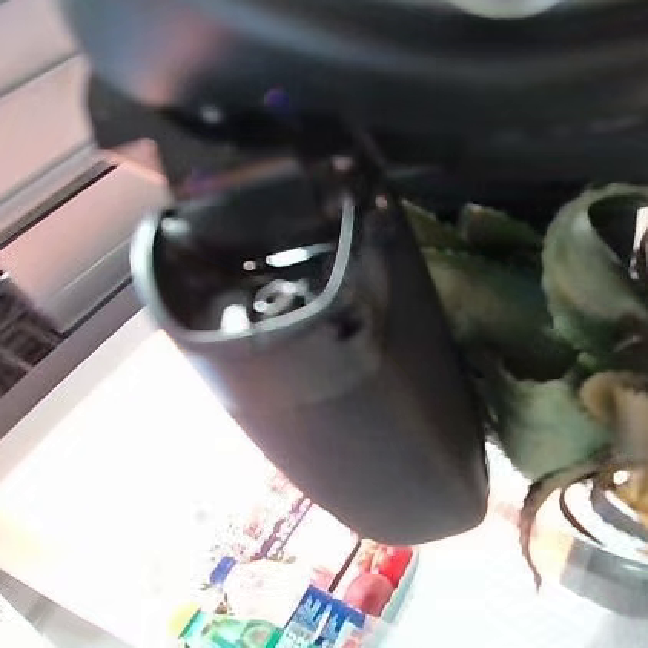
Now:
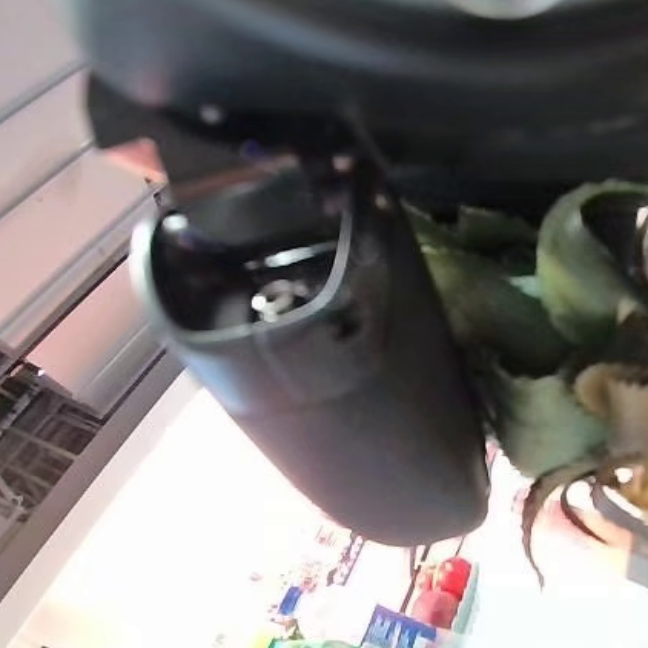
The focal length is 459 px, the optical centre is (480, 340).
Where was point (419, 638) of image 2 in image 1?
[347, 623]
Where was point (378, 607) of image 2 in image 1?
[311, 587]
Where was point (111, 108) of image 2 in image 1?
on the gripper
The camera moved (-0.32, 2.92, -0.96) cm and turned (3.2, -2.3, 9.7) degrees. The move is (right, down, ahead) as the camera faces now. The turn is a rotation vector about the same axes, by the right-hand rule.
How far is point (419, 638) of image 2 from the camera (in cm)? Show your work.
Match in image 1: (347, 623)
Lens distortion: small
Corrected for the turn = (347, 623) rotated by (-3.2, 2.3, -9.7) degrees = (415, 675)
Disparity in y = 675 − 638 = 37 px
Pixels from centre = 675 − 340 = 335 px
Depth = (focal length × move down − pixels from centre × move ahead) / disparity = (459 × 2.92 − 335 × (-0.96)) / 37 = (1340.28 − (-321.6)) / 37 = 1661.88 / 37 = 44.9 cm
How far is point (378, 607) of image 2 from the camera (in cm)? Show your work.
Match in image 1: (311, 587)
Lens distortion: small
Corrected for the turn = (311, 587) rotated by (-3.2, 2.3, -9.7) degrees = (373, 642)
Disparity in y = 642 − 607 = 35 px
Pixels from centre = 642 − 340 = 302 px
Depth = (focal length × move down − pixels from centre × move ahead) / disparity = (459 × 2.92 − 302 × (-0.96)) / 35 = (1340.28 − (-289.92)) / 35 = 1630.2 / 35 = 46.6 cm
